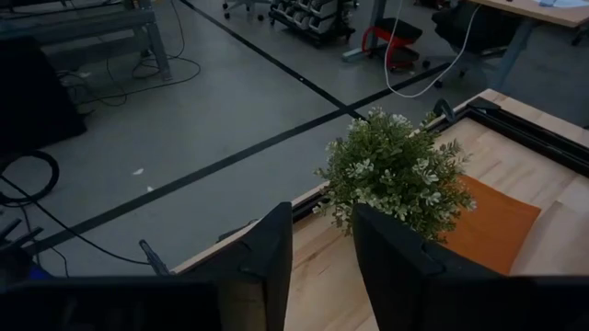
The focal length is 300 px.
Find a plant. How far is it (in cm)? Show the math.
Pixel: (389, 173)
Endpoints: (327, 168), (458, 179)
Apparent size = √((458 - 327)² + (179 - 168)²) = 131 px
Actual size ≈ 15.4 cm
Depth = focal length × actual size / apparent size = 300 × 15.4 / 131 = 35.3 cm
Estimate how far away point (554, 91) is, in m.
2.627
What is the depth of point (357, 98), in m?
2.468
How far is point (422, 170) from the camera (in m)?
0.310
